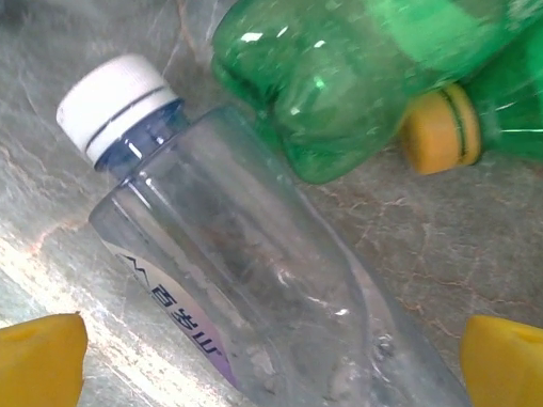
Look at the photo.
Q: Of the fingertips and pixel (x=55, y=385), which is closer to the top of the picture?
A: the fingertips
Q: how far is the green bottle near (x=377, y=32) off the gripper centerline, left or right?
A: right: 2.6cm
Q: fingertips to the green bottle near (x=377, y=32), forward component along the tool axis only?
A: 4.5cm
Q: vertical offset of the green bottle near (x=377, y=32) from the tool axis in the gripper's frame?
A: up: 5.9cm
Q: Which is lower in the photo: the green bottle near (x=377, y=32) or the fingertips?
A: the fingertips
